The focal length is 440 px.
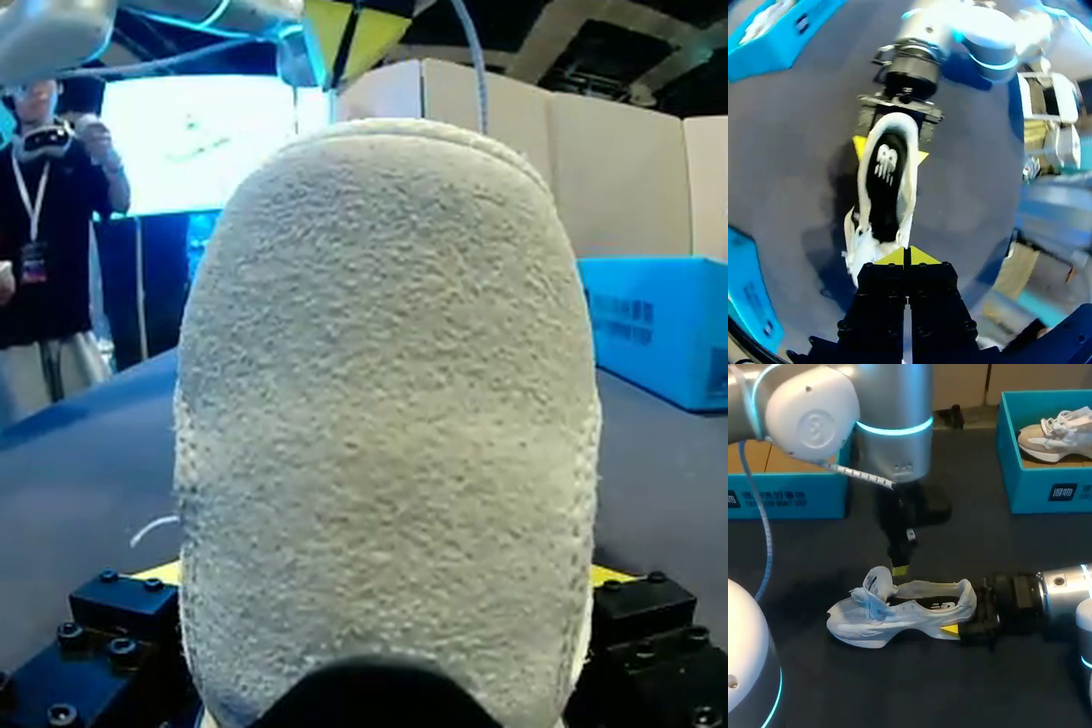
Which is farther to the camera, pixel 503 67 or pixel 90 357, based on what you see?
pixel 503 67

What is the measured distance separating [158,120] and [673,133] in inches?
98.28

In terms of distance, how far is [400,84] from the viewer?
1639 millimetres

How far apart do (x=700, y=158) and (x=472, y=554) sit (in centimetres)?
257.6

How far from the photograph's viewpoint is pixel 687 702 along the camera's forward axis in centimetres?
3.5

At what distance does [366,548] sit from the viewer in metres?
0.05

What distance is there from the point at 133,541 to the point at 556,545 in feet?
0.61

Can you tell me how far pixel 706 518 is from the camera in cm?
16.0

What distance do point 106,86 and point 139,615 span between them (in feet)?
6.91

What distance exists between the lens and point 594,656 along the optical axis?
0.198 feet

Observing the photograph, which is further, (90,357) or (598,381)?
(90,357)

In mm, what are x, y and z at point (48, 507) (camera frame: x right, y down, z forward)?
(-179, 76, 188)

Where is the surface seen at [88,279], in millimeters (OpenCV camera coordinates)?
(-822, -262, 1094)

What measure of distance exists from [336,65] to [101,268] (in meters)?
2.30

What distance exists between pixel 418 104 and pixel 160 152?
3.597ft

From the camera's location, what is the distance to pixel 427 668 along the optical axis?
0.04 m

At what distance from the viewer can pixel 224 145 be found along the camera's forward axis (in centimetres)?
161.9

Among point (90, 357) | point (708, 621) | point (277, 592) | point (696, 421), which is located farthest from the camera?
point (90, 357)

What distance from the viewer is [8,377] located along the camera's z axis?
2.862ft

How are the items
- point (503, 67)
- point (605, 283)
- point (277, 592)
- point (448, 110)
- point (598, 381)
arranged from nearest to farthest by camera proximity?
point (277, 592) → point (598, 381) → point (605, 283) → point (448, 110) → point (503, 67)

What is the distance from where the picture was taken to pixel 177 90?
1472 mm

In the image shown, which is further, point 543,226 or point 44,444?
point 44,444

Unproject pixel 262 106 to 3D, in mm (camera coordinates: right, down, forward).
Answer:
(-454, -1129, 1628)
